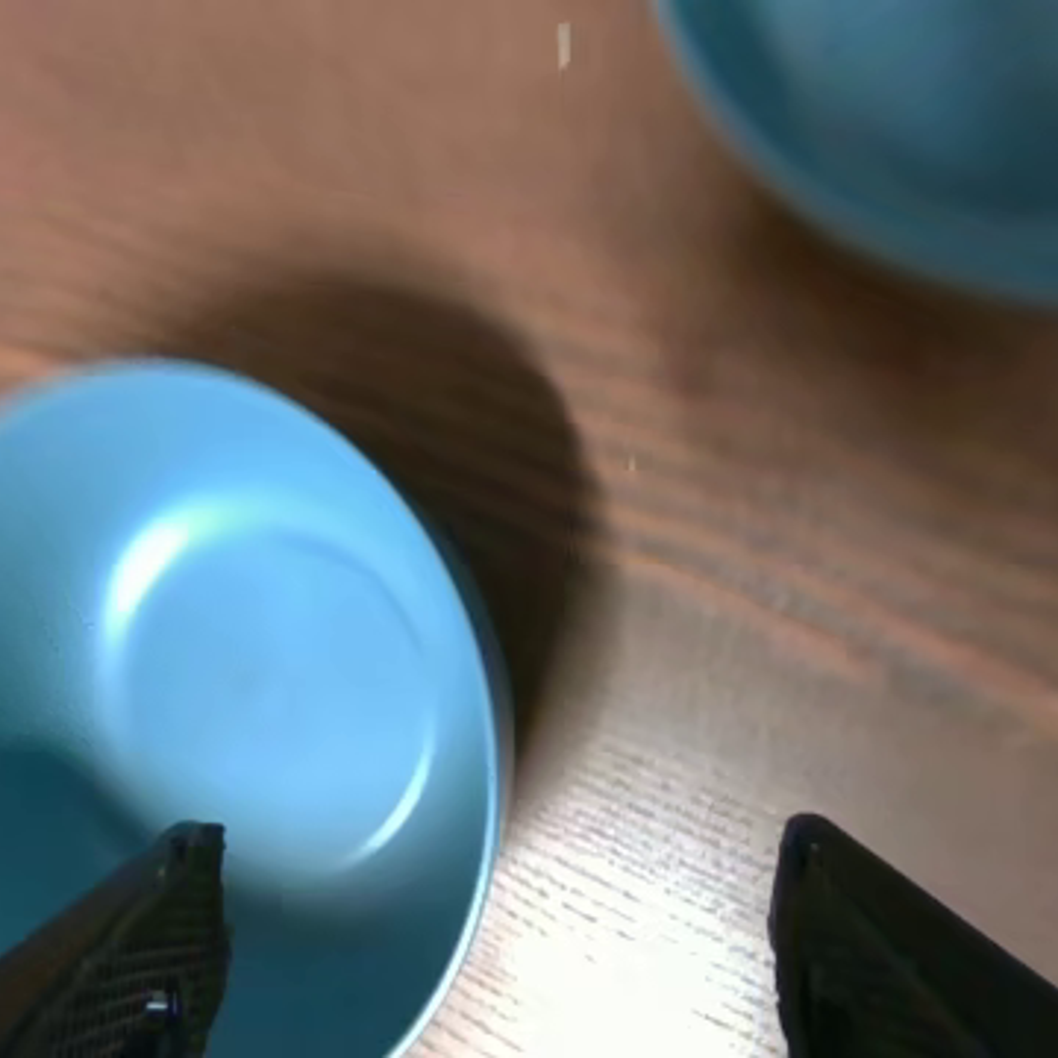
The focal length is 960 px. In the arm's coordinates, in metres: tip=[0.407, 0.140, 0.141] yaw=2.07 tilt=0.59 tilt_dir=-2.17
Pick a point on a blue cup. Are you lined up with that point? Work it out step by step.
Blue cup: pixel (166, 642)
Going straight down, the gripper lands at: (646, 701)
Offset right in the picture: about -0.139 m
Offset up in the picture: about 0.011 m
Picture right, in the arm's axes = (cos(yaw), sin(yaw)) = (cos(2.07), sin(2.07)) = (-0.479, 0.878)
Picture up, in the arm's axes = (-sin(yaw), cos(yaw)) = (-0.878, -0.479)
Move = offset right * picture right + offset up * picture up = -0.139 * (-0.479, 0.878) + 0.011 * (-0.878, -0.479) = (0.057, -0.127) m
Target = tip + move = (0.407, 0.140) + (0.057, -0.127) = (0.464, 0.013) m
Distance to move = sqrt(0.057^2 + (-0.127)^2) = 0.139 m
Lined up (within 0.02 m)? 0.139 >= 0.02, so no
